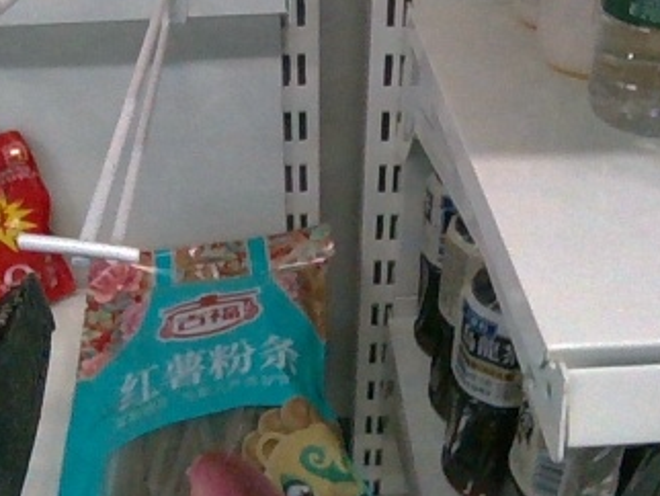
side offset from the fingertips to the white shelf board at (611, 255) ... Right: 12.0 cm
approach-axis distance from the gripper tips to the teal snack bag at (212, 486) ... 22.5 cm
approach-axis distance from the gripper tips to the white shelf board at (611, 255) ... 19.7 cm
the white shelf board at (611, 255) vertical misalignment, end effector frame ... Down: 15.1 cm
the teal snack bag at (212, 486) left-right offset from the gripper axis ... Left: 6.3 cm
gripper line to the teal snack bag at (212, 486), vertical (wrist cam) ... Down: 34.1 cm
